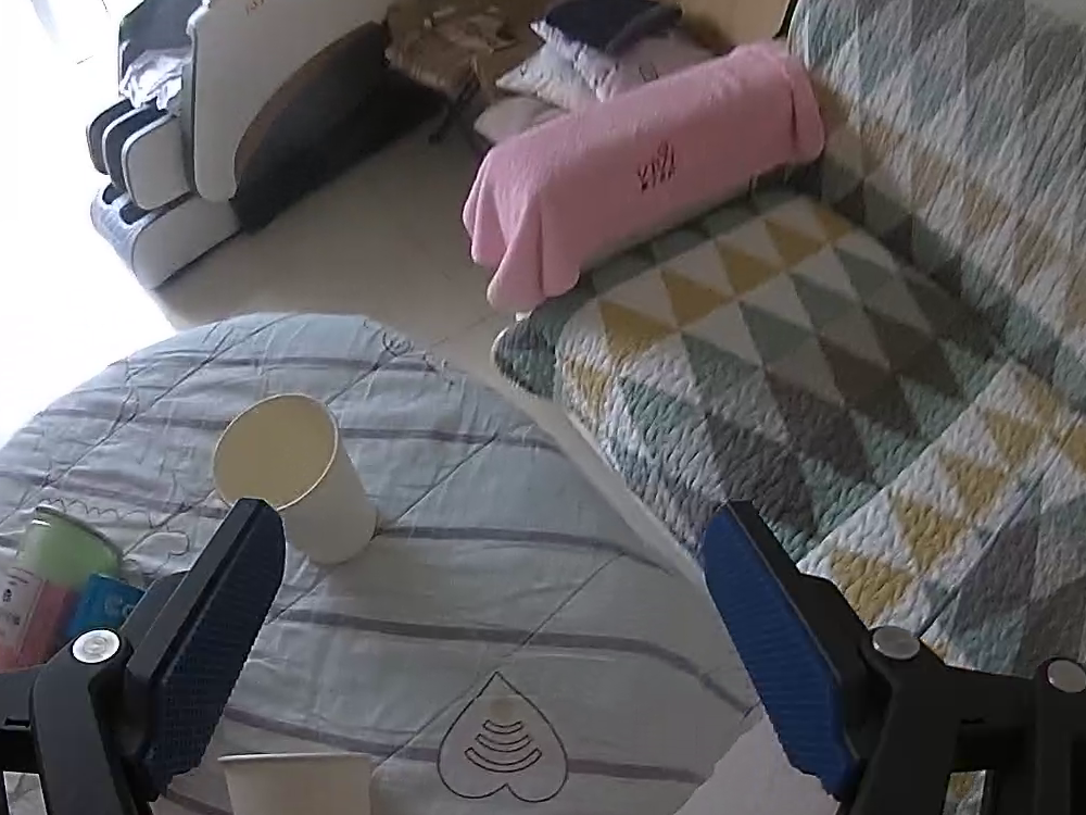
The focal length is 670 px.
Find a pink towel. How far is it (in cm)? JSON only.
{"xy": [632, 164], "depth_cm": 91.8}
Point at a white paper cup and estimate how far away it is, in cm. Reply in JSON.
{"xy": [300, 807], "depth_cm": 23.0}
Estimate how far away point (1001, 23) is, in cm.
70.1
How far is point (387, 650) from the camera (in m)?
0.333
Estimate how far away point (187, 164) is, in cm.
164.9
